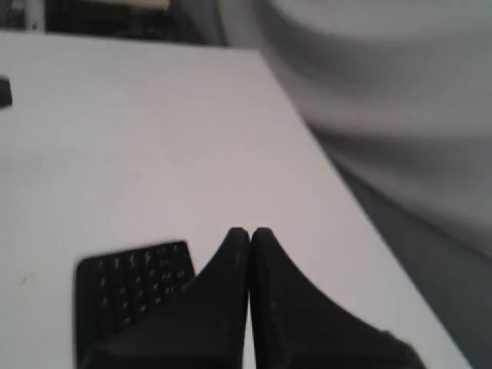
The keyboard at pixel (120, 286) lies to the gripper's left.
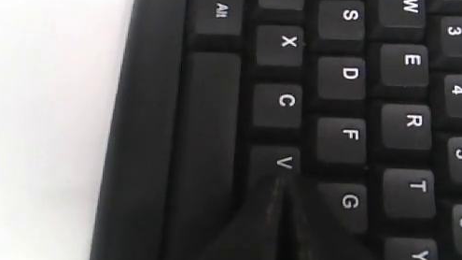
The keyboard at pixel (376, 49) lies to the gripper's right.
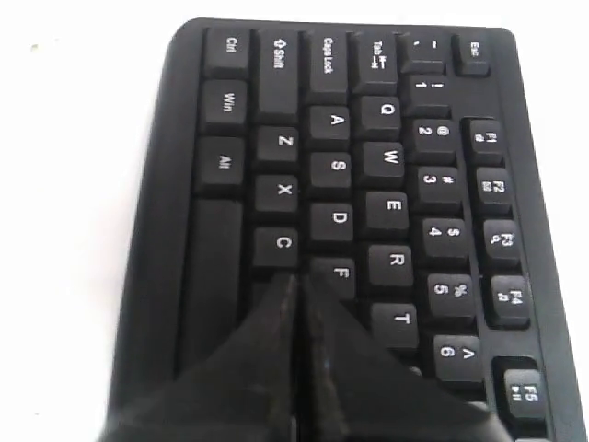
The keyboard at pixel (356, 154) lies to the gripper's right.
